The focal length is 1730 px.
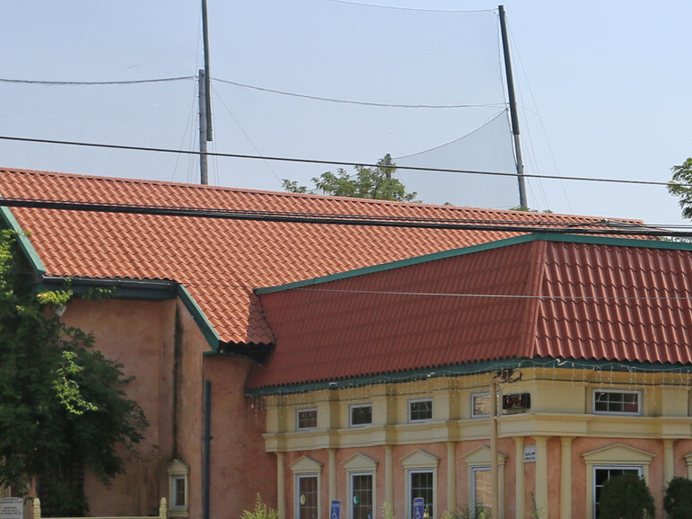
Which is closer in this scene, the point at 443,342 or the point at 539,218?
the point at 443,342

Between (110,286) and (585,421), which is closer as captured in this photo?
(585,421)

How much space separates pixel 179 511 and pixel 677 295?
12.2 meters

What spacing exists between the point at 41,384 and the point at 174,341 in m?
3.85

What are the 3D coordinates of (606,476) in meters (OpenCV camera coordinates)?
(4.41, 3.68, 28.99)

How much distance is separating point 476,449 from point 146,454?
9.84 m

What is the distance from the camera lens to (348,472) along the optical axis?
33869 mm

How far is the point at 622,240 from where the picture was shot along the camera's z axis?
1194 inches

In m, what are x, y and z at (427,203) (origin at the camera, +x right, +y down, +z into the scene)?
(2.22, -1.52, 46.98)

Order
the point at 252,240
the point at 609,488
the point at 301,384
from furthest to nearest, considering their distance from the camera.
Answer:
the point at 252,240 > the point at 301,384 > the point at 609,488

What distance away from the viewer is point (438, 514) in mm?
30822

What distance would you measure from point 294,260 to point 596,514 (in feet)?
43.4

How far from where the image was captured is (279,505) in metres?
35.8

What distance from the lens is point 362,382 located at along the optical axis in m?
32.4

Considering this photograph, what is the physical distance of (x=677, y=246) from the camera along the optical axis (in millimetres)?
30559

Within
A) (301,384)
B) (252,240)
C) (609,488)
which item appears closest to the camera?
(609,488)

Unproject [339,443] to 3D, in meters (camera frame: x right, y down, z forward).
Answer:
(-0.12, 3.60, 33.91)

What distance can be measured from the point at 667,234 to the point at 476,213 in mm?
24404

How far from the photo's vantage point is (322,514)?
34617 mm

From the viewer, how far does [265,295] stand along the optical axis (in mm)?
37377

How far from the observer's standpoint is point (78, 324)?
3686cm

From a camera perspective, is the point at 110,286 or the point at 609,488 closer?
the point at 609,488

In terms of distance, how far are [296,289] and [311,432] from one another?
3.12m
